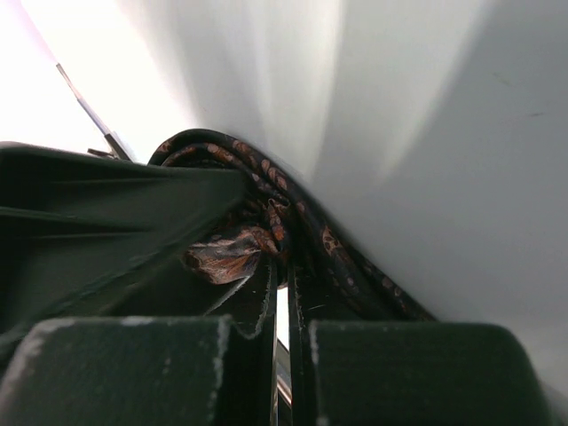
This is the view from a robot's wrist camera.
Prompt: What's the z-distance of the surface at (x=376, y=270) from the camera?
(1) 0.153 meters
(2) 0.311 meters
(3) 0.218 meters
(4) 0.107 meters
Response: (4) 0.107 meters

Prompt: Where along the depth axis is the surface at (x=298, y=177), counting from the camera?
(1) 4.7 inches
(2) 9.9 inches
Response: (1) 4.7 inches

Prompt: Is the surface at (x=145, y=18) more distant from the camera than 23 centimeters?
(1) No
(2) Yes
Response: (1) No

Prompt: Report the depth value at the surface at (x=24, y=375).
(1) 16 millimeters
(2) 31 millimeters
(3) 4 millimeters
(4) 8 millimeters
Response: (2) 31 millimeters

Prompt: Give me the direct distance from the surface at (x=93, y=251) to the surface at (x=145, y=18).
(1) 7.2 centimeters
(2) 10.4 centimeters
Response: (2) 10.4 centimeters

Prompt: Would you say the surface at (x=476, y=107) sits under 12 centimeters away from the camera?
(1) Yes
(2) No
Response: (1) Yes

